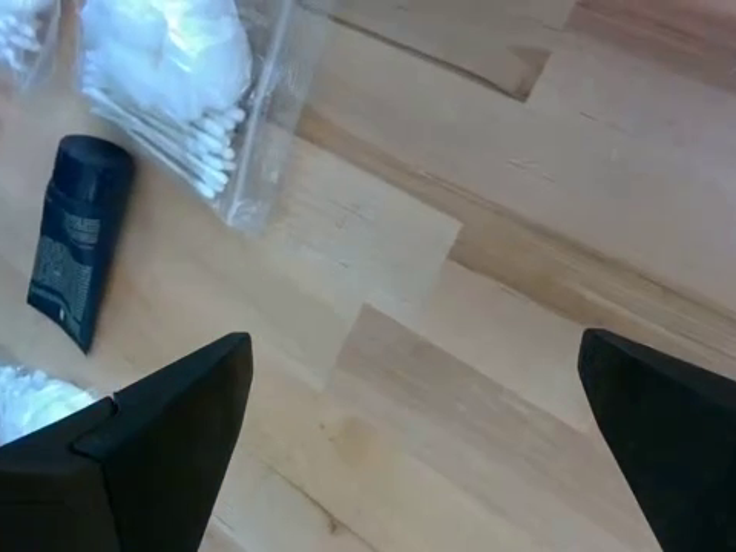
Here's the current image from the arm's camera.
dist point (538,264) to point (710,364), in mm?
Around 59 millimeters, point to point.
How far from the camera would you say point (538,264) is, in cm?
It's roughly 17 centimeters from the lens.
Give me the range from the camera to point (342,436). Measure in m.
Roughly 0.20 meters from the viewpoint.
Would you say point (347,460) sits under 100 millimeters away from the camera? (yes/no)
No.
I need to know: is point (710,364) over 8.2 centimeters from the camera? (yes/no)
Yes.
